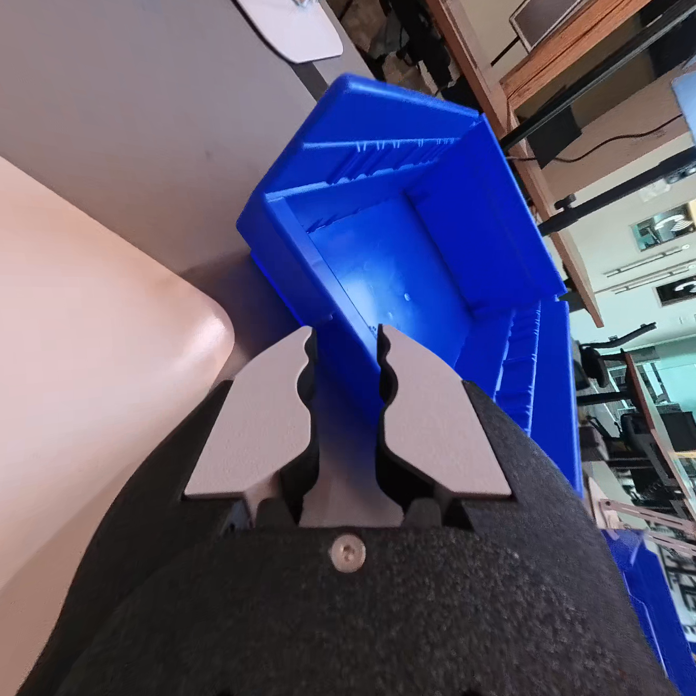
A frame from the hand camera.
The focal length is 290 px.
What depth does the camera see the whiteboard at (x=94, y=339) at?

115 millimetres

Say the depth of pixel (x=534, y=451).

71 millimetres

Pixel (x=636, y=179) to the whiteboard at (x=94, y=339), how far?

706 millimetres

what depth is pixel (x=178, y=390) at

130 millimetres

Between pixel (x=169, y=277) and pixel (x=636, y=179), which is nearer the lens?

Pixel (x=169, y=277)

Pixel (x=159, y=321) to pixel (x=129, y=97), how far?

126 millimetres

So how far away from us is pixel (x=159, y=321) in this picture?

133 millimetres

What's the camera's distance to pixel (x=129, y=97)?

155 millimetres

